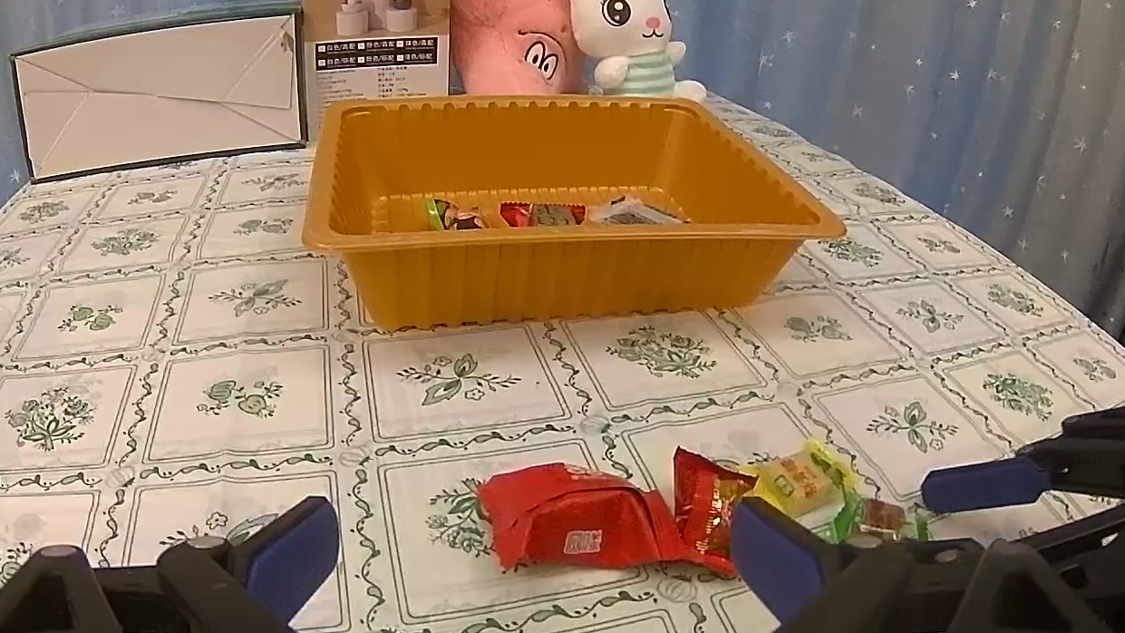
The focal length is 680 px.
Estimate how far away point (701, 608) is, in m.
0.21
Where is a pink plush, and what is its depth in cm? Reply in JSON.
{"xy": [517, 30], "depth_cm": 59.7}
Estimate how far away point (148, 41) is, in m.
0.47
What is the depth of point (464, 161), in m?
0.46
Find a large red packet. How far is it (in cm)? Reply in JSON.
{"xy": [579, 521], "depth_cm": 21.6}
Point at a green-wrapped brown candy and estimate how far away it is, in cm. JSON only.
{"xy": [878, 517], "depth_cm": 23.0}
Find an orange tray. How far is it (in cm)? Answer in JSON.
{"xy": [553, 284], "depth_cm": 33.2}
